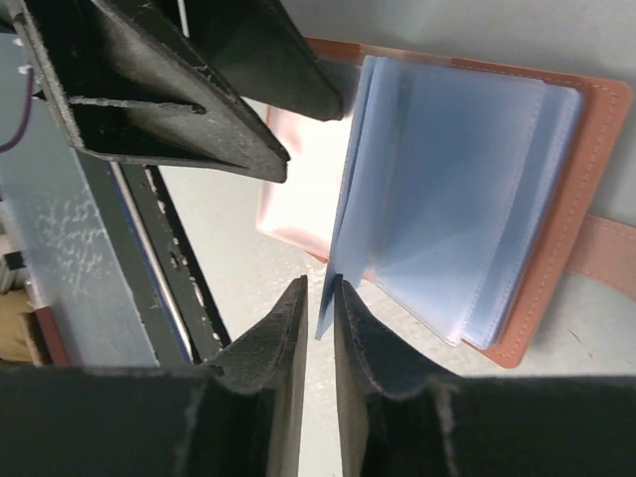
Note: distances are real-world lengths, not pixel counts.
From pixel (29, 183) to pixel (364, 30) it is 57 cm.
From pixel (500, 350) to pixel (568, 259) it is 5 cm.
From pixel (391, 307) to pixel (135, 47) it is 15 cm.
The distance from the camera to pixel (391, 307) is 21 cm.
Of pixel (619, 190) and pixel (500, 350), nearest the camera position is pixel (619, 190).
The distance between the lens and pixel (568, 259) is 15 cm.
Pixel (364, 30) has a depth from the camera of 18 cm.
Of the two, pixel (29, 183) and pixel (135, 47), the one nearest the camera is pixel (135, 47).
